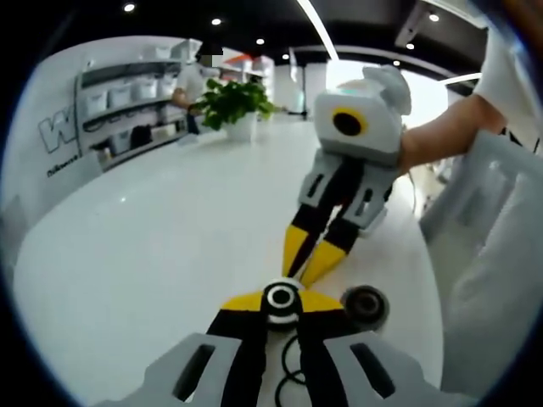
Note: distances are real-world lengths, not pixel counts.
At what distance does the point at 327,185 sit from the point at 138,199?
1.227ft

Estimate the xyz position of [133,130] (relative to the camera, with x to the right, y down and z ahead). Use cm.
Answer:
(-161.8, -88.3, 140.4)

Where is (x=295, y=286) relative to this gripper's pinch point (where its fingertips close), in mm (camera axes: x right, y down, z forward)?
(10, -2, 9)

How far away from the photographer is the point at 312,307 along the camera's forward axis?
8.7 cm

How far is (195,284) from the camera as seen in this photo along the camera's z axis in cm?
14.8

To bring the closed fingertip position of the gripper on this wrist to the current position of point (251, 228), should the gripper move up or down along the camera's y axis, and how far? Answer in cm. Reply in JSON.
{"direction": "up", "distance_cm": 3.4}

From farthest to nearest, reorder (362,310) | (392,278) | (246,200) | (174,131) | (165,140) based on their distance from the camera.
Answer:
1. (174,131)
2. (165,140)
3. (246,200)
4. (392,278)
5. (362,310)

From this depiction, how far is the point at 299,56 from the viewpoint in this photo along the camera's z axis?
12.549 feet

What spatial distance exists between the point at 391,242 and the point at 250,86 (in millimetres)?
756

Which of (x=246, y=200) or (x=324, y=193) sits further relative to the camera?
(x=246, y=200)

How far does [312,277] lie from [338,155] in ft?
0.37

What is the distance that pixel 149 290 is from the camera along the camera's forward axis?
134mm

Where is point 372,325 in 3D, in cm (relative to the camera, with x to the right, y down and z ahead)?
(6.5, 8.0, 9.3)

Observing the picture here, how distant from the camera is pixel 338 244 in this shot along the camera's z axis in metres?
0.13

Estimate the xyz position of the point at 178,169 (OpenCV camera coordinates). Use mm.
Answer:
(-288, -115, 461)

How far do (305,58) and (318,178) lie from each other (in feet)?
18.60

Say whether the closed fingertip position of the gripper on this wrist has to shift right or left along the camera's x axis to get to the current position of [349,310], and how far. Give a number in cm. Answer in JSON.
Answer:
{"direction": "right", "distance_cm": 4.7}

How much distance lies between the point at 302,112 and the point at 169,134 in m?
1.78

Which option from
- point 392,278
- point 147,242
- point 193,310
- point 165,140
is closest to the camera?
point 193,310

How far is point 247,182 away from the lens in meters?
0.35

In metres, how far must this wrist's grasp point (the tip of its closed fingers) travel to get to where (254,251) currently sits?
0.08

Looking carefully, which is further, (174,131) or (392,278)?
(174,131)

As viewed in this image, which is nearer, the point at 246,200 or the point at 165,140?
the point at 246,200

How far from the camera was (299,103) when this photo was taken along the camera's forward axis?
1899mm

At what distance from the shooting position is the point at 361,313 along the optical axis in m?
0.10

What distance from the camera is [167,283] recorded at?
14.4 cm

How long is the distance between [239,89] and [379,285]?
77.0 centimetres
